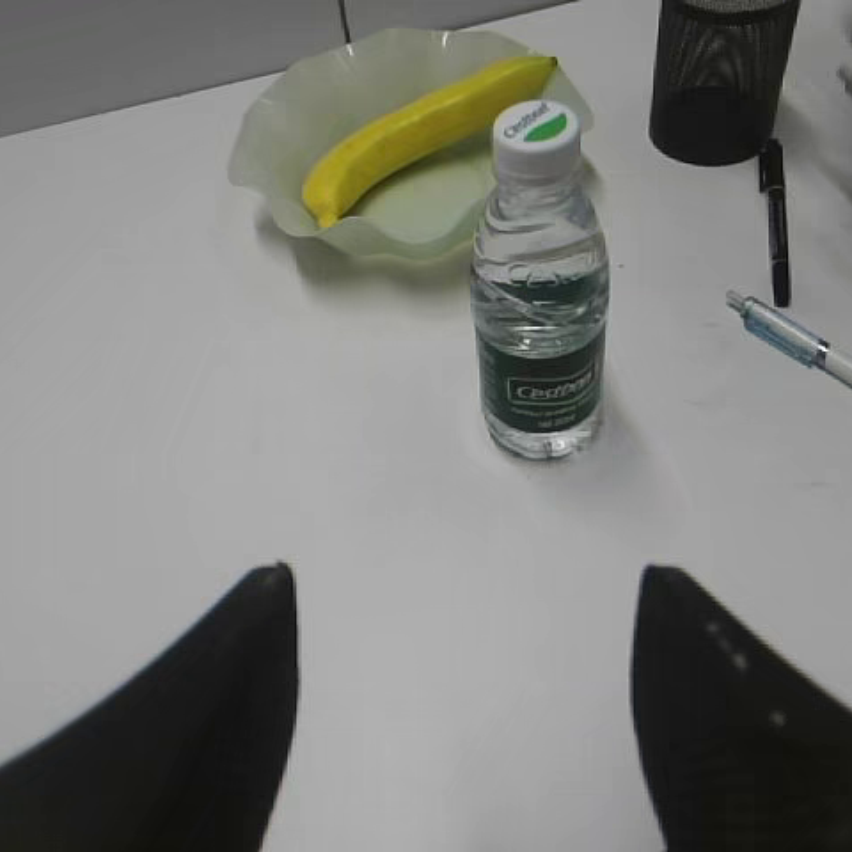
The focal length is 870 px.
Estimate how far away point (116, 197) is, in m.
0.59
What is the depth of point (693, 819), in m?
0.10
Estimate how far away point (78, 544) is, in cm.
41.6
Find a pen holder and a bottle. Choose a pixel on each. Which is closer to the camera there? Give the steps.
Pen holder: at (723, 48), depth ≈ 49.3 cm
Bottle: at (538, 283), depth ≈ 33.2 cm
Depths: 33.2 < 49.3
Answer: bottle
